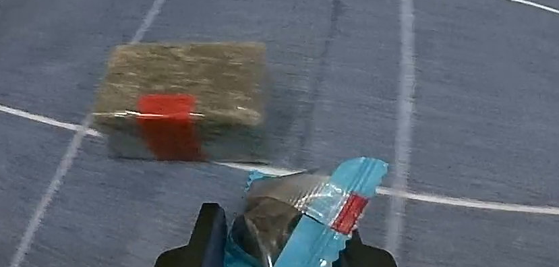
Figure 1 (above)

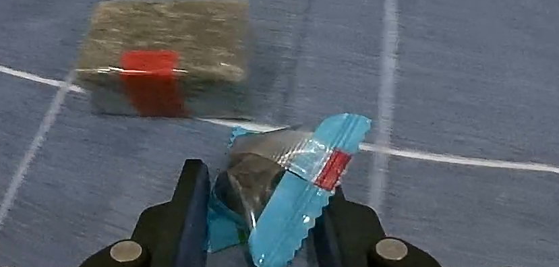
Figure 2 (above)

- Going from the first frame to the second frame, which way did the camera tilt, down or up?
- Down.
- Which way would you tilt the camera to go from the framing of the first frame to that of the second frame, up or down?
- Down.
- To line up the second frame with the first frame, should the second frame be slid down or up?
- Down.
